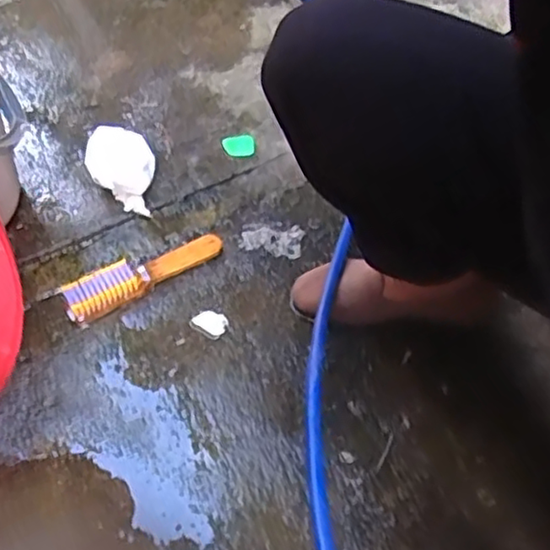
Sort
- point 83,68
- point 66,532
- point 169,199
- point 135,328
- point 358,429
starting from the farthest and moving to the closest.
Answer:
point 83,68
point 169,199
point 135,328
point 358,429
point 66,532

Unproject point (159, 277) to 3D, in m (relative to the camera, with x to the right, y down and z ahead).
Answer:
(-0.156, 0.004, 0.865)

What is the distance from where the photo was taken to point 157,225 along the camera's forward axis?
0.919 meters

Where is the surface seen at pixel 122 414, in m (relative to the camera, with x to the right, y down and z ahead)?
(-0.180, 0.165, 0.762)

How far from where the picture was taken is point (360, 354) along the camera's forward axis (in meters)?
0.796

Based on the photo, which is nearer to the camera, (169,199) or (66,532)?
(66,532)

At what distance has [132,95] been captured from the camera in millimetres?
1092

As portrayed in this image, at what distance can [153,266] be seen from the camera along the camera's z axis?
864 mm

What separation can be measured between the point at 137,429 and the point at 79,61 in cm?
71.9

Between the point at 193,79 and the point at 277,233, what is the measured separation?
36.5 centimetres

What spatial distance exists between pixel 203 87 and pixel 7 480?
69.7cm

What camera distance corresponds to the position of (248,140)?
1.019m

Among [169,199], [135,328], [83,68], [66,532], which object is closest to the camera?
[66,532]

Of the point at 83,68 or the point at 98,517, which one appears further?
the point at 83,68

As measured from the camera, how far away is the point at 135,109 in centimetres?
106.3

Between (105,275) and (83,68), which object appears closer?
(105,275)

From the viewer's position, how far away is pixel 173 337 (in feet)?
2.703

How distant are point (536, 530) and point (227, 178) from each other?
598 mm

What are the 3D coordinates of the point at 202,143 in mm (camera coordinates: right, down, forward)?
(-114, -207, 1016)

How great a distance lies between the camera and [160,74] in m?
1.120

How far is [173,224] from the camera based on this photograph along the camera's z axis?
0.923 m

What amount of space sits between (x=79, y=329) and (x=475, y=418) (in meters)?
0.490

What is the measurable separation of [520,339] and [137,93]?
713 millimetres
